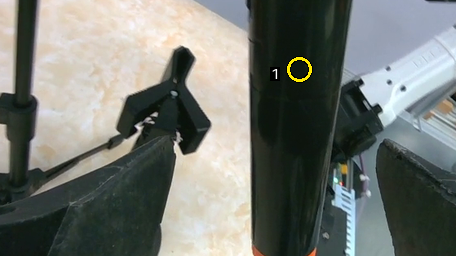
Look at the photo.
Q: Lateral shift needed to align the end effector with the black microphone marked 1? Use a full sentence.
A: The lateral shift required before the jaws line up with the black microphone marked 1 is 1.0 cm to the right.
